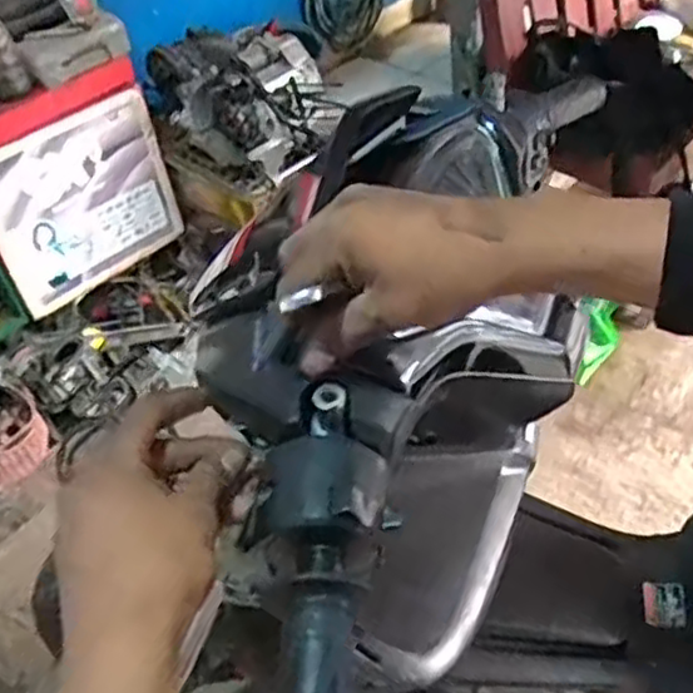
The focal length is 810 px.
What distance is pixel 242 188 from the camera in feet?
5.394

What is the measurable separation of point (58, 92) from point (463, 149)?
1.175m

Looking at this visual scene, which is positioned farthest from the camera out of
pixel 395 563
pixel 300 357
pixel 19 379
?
pixel 19 379

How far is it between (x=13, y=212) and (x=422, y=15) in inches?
61.45

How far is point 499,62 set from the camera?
5.542ft

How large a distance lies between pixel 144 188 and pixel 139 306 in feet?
0.834

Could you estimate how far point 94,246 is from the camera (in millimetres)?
1734

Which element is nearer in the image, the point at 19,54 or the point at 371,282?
the point at 371,282

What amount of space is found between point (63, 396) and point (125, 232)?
37.8 cm

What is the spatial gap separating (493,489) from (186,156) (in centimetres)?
130.5

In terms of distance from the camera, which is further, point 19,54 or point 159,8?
point 159,8

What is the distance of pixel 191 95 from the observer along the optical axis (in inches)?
62.37

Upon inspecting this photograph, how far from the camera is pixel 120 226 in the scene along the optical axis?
5.768 ft

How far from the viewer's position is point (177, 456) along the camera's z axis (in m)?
0.415

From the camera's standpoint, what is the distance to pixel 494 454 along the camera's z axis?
23.46 inches

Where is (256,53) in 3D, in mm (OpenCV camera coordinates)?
(-176, -573, 1560)

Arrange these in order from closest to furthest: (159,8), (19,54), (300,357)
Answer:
(300,357) → (19,54) → (159,8)

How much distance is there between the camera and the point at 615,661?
2.547 ft

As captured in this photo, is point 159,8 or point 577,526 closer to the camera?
point 577,526

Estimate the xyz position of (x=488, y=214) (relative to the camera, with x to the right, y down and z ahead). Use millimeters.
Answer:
(64, -59, 359)

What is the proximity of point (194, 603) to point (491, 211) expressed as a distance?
209 millimetres

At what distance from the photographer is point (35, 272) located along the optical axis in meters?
1.674

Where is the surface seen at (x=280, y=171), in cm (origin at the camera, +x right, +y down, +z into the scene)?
(-13.4, -35.6, 163.2)
